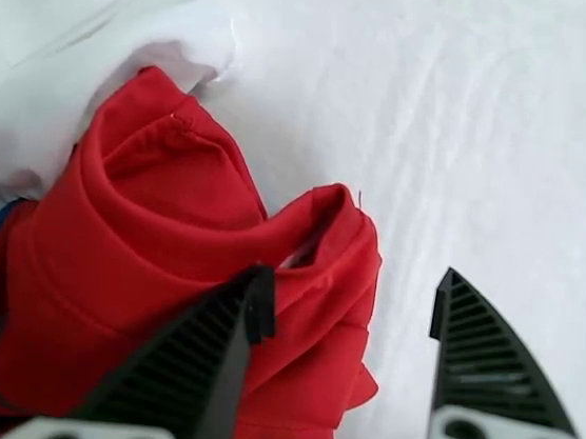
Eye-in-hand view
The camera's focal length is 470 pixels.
Relative to the camera, is the point at [51, 263] nearer than the point at [235, 70]? Reply YES or NO. -> YES
Which has the larger depth value, the point at [241, 327] or the point at [570, 22]? -> the point at [570, 22]
What distance separates the point at [487, 360] from the camera? (Unit: centimetres) -> 9.2 centimetres
Estimate how far from the lens the red shirt at [149, 245] is. (Unit: centimetres) -> 11.0 centimetres
